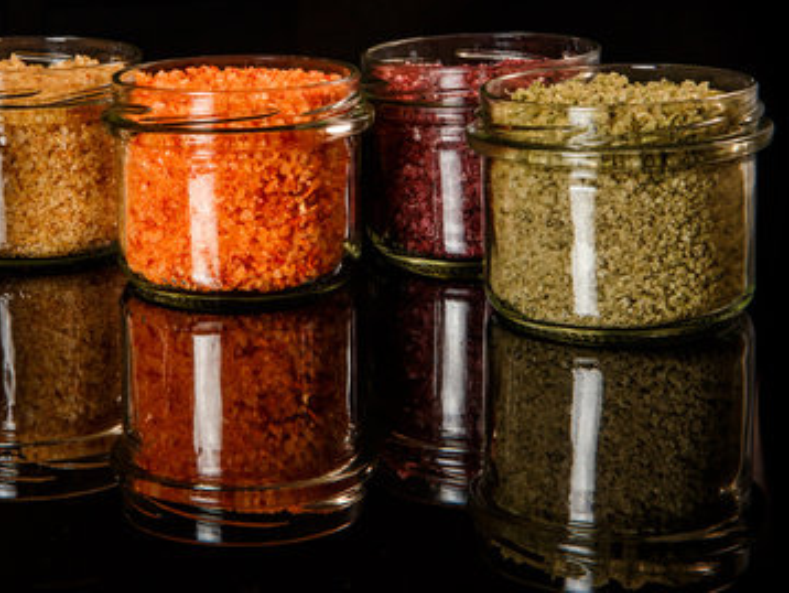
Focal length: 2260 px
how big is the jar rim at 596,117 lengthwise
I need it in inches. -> Roughly 3.4 in.
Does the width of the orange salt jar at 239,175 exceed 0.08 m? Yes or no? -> Yes.
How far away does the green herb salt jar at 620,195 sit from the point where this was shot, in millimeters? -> Roughly 670 mm.
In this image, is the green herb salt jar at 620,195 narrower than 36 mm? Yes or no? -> No.
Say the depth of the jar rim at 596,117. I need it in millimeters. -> Roughly 670 mm.
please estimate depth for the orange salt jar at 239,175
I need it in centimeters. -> Roughly 71.1 cm.
